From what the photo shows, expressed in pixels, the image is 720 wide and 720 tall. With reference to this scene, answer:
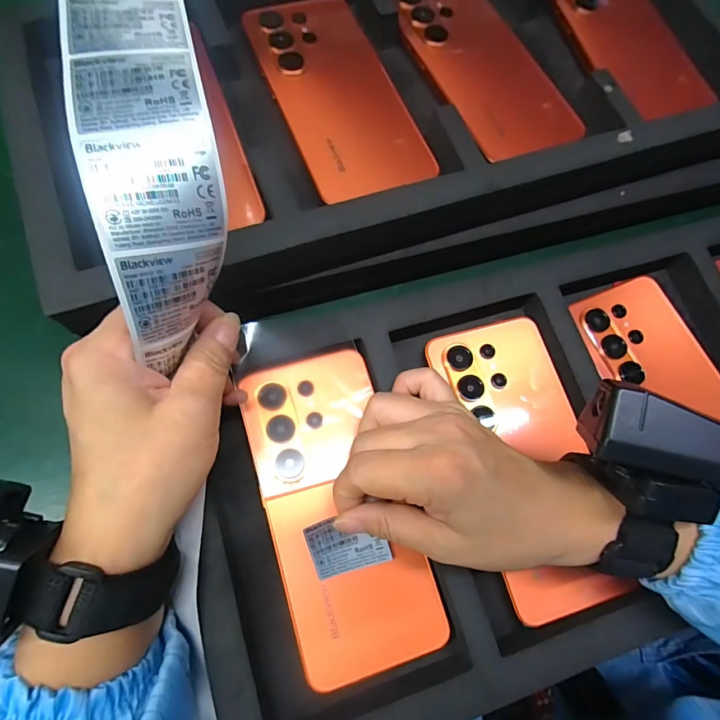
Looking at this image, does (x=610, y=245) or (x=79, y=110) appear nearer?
(x=79, y=110)

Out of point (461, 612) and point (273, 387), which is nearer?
point (461, 612)

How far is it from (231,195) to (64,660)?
228mm

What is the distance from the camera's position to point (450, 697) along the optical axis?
0.588ft

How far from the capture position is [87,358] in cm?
15.5

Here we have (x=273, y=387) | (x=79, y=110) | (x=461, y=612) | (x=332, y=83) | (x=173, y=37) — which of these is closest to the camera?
(x=79, y=110)

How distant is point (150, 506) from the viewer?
14.9 cm

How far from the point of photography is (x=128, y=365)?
160 millimetres

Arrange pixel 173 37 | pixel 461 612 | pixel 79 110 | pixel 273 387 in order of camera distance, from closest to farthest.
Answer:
1. pixel 79 110
2. pixel 173 37
3. pixel 461 612
4. pixel 273 387

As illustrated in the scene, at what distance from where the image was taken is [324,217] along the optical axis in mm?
231

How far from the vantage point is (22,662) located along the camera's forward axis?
0.140 meters

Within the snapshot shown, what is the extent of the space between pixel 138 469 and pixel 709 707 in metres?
0.283

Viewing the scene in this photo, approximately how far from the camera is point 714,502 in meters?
0.154

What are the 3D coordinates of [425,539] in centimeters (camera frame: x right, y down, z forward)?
(3.0, 8.3, 17.6)

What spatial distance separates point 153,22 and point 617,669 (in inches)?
17.53

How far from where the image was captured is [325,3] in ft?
1.008

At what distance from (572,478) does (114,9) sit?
0.270 m

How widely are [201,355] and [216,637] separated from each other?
0.436ft

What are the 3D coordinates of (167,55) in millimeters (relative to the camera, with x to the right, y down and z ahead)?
(-69, -107, 155)

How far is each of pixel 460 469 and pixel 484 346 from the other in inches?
4.53

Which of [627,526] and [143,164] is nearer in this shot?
[143,164]

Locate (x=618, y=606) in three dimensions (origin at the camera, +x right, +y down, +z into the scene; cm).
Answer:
(13.4, 12.9, 19.6)

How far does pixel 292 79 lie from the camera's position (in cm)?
28.0
